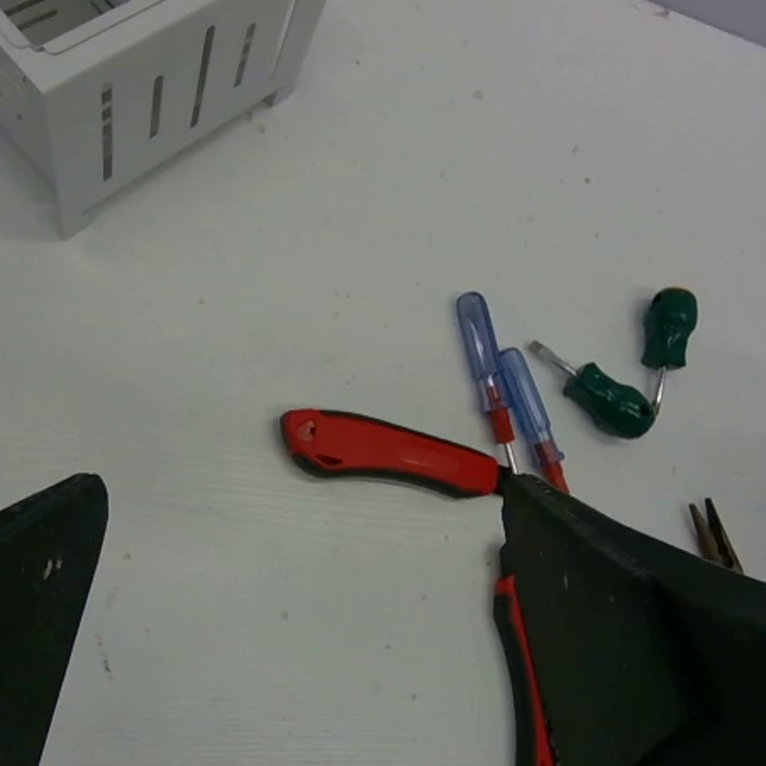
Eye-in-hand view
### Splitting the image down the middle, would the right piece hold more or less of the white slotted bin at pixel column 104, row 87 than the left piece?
less

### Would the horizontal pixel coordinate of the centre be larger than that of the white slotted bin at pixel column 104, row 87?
yes

